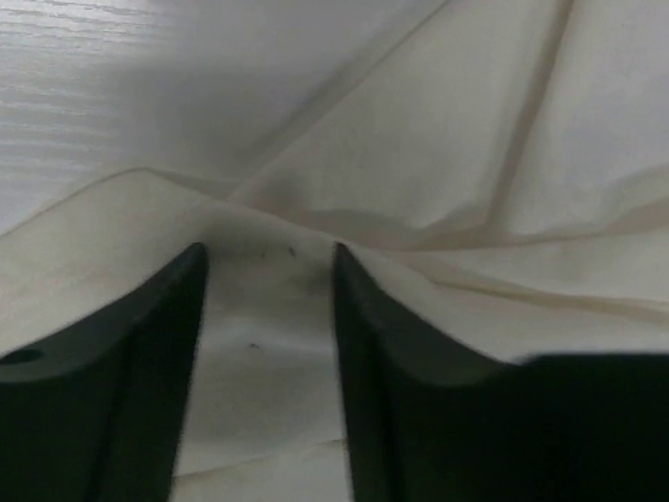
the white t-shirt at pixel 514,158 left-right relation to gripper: right
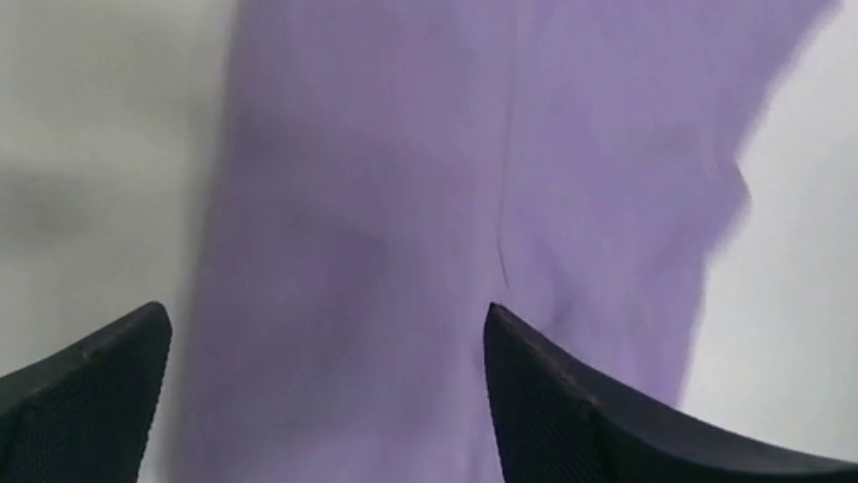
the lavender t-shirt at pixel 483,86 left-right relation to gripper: right
